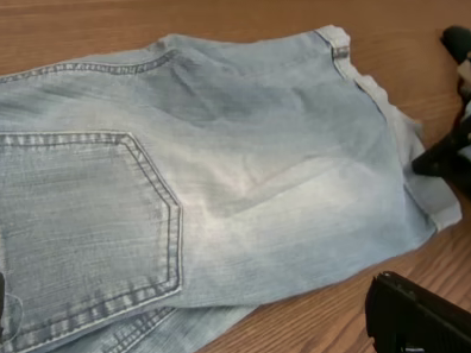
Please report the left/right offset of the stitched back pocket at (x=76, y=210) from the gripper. 2.7 in left.
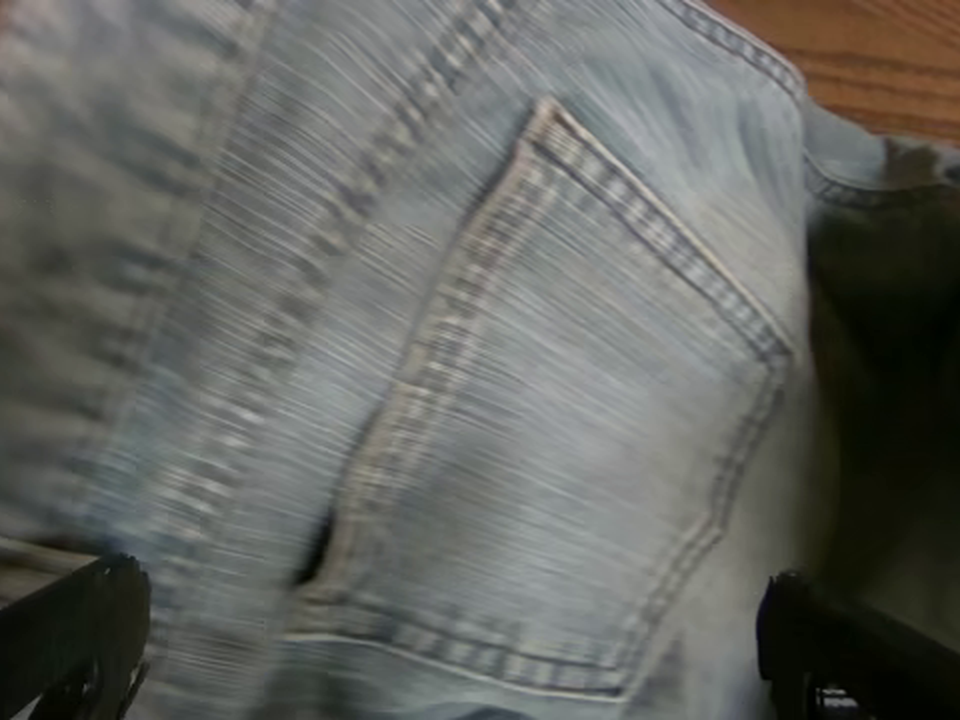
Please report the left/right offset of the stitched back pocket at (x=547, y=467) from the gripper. 1.0 in right.
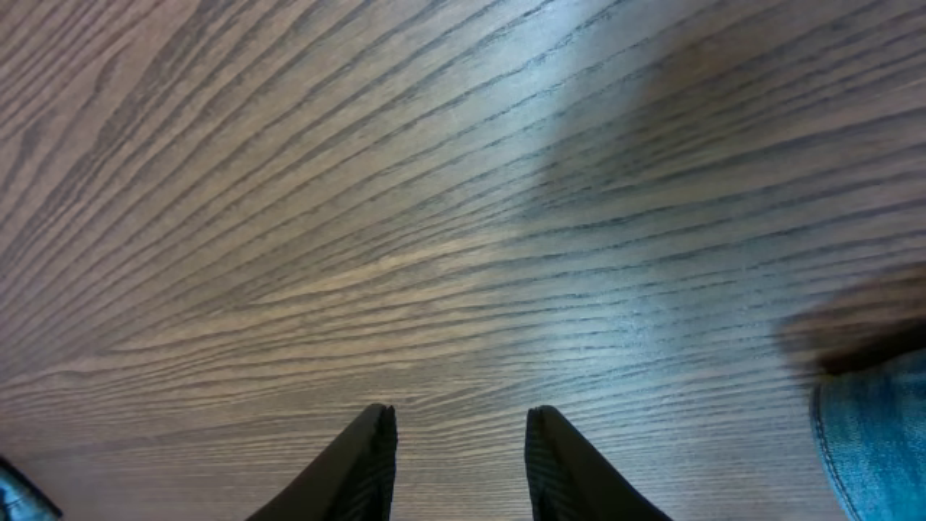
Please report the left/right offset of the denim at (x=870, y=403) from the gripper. 4.7 in right.
